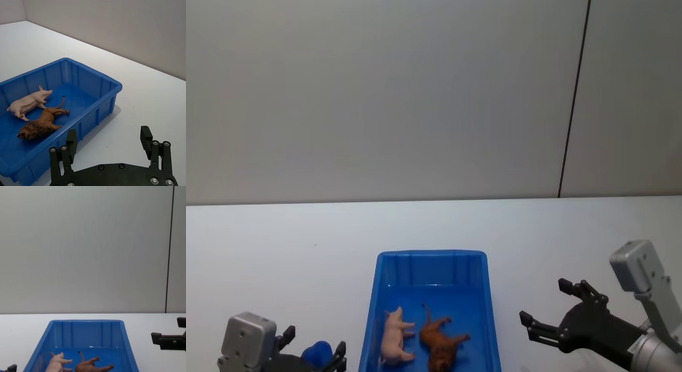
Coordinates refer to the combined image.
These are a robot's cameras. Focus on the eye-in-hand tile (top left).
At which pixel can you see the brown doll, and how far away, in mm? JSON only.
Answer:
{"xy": [41, 124], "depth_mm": 275}

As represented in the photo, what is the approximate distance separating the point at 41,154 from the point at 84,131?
9.0 centimetres

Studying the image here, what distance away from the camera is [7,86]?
1.006 feet

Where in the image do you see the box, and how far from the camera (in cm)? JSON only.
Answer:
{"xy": [97, 106], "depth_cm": 26.3}

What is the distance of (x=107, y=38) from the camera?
0.59 meters

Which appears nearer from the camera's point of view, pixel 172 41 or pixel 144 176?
pixel 144 176

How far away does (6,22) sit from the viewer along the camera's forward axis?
2.610 ft

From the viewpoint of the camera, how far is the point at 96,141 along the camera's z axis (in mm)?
287

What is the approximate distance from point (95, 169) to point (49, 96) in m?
0.29

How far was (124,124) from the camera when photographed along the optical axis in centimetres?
32.2

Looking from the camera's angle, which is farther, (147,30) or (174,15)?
(147,30)

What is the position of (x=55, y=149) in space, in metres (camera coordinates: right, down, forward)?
(-0.035, 0.053, 0.146)

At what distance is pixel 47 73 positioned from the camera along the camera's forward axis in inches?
14.37

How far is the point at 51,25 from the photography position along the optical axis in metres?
0.76

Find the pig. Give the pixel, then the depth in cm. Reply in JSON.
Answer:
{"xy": [28, 103], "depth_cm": 31.9}

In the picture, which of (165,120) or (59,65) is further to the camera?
(59,65)

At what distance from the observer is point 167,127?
0.32 metres

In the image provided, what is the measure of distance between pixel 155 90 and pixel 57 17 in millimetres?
557

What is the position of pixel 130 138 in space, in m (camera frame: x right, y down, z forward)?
(0.073, 0.089, 0.294)

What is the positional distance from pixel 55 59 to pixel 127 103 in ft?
0.99
